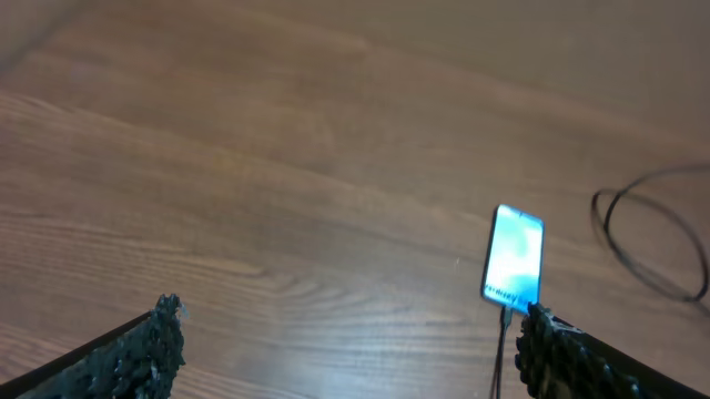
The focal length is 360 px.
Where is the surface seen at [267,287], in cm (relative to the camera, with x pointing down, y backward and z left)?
(10.4, -42.6, 10.4)

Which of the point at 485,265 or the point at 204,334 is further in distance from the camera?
the point at 485,265

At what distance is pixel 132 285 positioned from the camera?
40.0 centimetres

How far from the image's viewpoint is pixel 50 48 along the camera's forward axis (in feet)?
1.864

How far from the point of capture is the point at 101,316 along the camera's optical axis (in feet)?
1.237

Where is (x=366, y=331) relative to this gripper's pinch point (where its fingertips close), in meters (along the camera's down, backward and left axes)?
(0.120, -0.324, -0.013)

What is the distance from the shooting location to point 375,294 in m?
0.446

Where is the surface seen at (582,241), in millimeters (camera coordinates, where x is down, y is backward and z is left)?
(64, -554, -352)

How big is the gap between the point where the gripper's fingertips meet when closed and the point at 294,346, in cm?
33.4

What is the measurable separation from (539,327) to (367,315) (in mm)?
357

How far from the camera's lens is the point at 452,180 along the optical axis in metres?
0.574

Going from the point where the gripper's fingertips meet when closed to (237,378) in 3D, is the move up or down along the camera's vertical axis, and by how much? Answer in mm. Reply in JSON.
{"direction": "down", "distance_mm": 151}

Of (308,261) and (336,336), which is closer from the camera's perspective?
(336,336)

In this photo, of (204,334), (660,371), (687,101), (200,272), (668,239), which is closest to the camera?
(204,334)

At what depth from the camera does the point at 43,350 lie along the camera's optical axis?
13.89 inches

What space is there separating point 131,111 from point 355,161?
0.341 m

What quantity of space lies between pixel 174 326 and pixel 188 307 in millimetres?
344

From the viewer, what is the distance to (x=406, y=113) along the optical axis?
2.105 feet

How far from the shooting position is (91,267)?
15.81 inches

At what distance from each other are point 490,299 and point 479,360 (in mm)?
80

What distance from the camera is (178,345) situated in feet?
0.314

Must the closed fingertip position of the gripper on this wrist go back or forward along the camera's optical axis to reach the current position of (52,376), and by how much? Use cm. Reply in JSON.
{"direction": "back", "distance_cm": 3.6}

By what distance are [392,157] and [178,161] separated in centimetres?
31.4

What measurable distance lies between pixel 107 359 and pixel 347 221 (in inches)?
16.88

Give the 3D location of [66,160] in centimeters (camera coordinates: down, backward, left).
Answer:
(-5.2, -46.7, 38.0)

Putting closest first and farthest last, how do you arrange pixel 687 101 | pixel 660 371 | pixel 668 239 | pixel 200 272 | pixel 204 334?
pixel 204 334, pixel 200 272, pixel 660 371, pixel 668 239, pixel 687 101

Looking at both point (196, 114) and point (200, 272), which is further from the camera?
point (196, 114)
